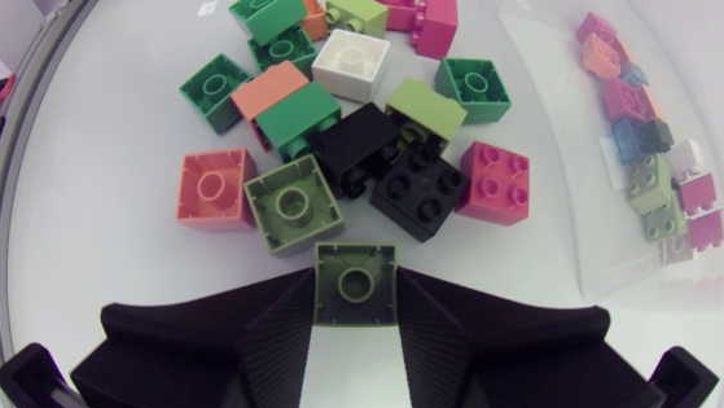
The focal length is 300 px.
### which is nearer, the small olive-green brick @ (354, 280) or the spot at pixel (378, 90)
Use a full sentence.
Of the small olive-green brick @ (354, 280) and the spot at pixel (378, 90), the shallower in depth is the small olive-green brick @ (354, 280).

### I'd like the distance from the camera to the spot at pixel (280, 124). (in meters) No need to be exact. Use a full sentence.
From the lens, the spot at pixel (280, 124) is about 0.11 meters away.

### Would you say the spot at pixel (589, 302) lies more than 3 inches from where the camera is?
yes

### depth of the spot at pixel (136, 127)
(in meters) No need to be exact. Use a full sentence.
Measured from the camera, the spot at pixel (136, 127) is 0.14 meters away.

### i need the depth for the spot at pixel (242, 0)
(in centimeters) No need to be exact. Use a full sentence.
The spot at pixel (242, 0) has a depth from the camera of 13 centimeters.

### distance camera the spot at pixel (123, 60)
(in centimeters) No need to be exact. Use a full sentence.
The camera sees the spot at pixel (123, 60) at a depth of 16 centimeters.

